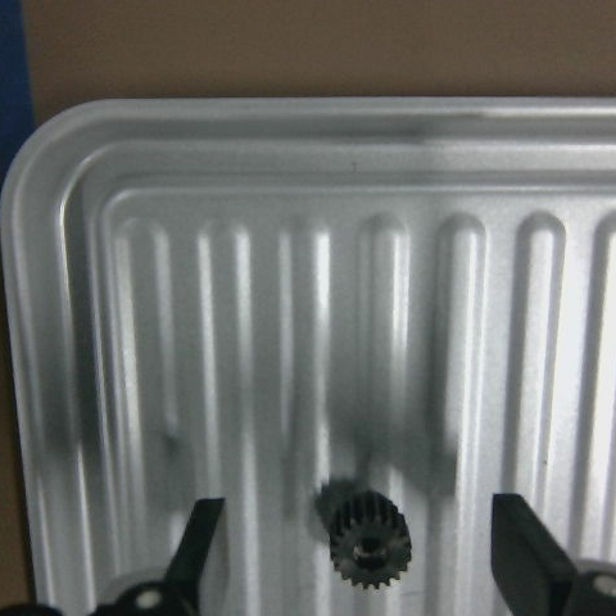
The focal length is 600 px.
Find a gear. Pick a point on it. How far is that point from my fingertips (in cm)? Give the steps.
Where the fingertips would meet: pixel (357, 522), depth ≈ 16.0 cm
Gear: pixel (368, 533), depth ≈ 15.0 cm
Ahead = object depth - fingertip depth = 15.0 - 16.0 = -1.0 cm
Right of the fingertips ≈ 0.2 cm
Down from the fingertips ≈ -0.1 cm
Straight-line distance = √(ahead² + right² + down²) = √((-1.0)² + 0.2² + (-0.1)²) = 1.0 cm
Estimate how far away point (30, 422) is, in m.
0.150
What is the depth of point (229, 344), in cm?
15.4
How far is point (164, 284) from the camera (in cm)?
15.1
